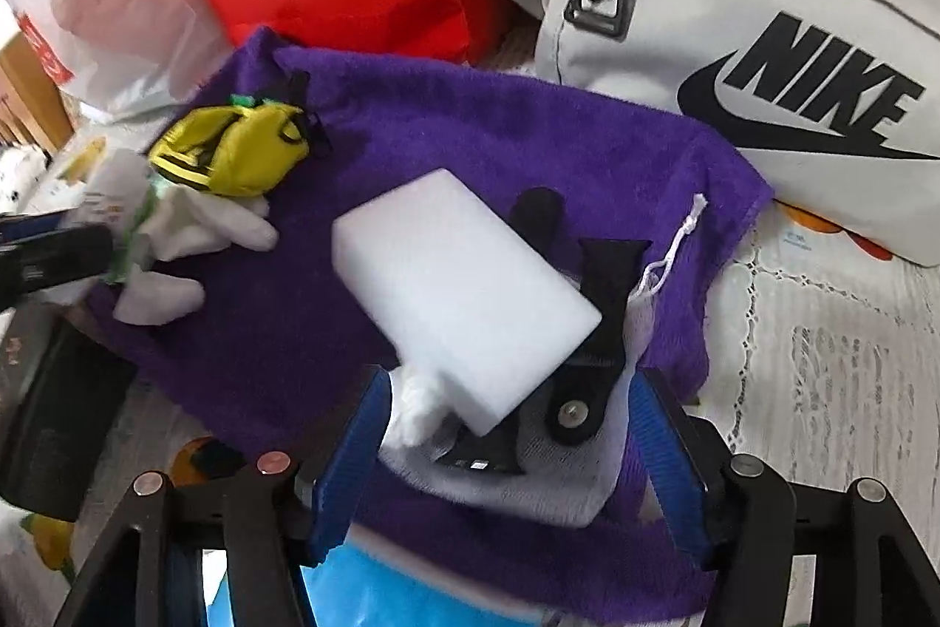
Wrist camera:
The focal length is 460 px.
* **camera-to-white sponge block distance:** 5.5 inches.
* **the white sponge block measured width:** 2.2 inches.
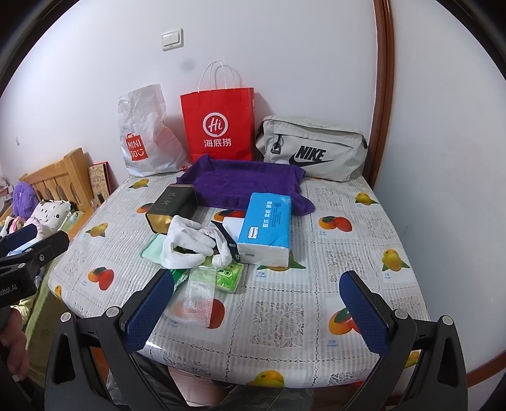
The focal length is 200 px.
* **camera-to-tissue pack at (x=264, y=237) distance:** 12.9 inches.
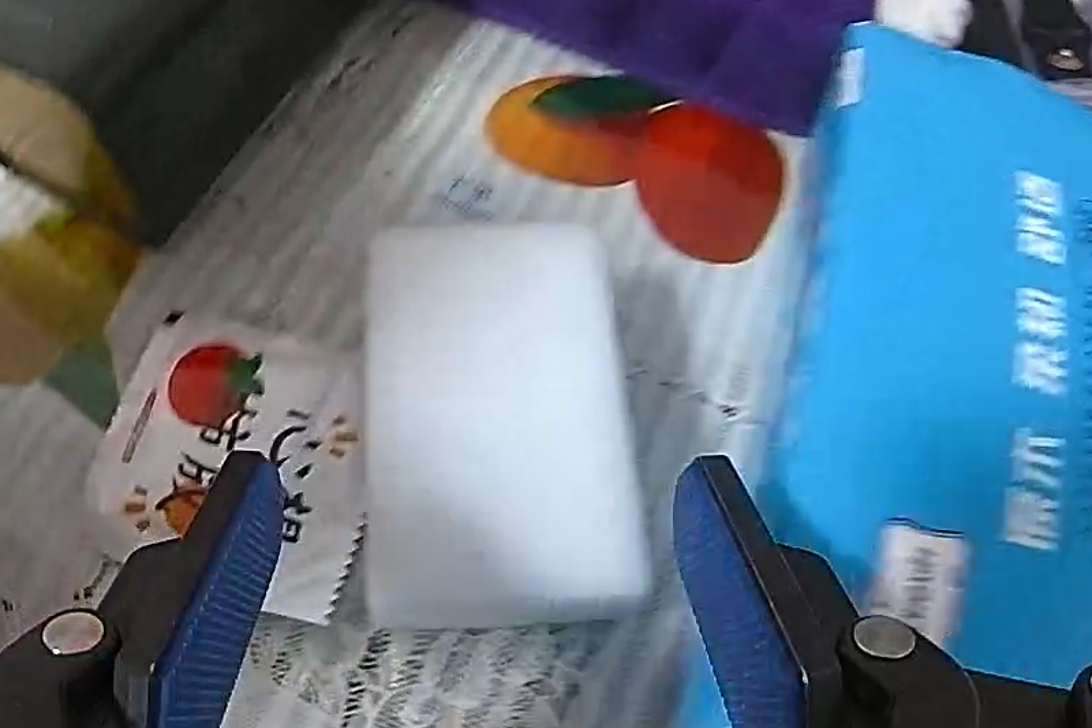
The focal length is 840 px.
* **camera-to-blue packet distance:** 4.6 inches.
